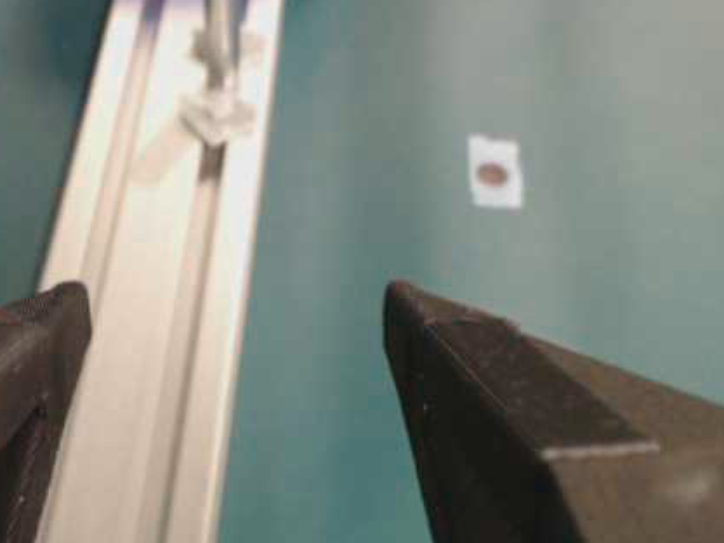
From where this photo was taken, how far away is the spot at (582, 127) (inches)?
approx. 16.3 inches
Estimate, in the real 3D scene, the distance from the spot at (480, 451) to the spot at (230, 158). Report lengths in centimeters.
approx. 25.1 centimeters
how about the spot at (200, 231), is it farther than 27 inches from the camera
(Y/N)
N
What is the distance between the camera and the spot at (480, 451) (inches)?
approx. 4.7 inches
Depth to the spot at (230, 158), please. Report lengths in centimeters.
approx. 35.7 centimeters
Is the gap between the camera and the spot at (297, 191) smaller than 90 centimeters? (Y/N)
Y
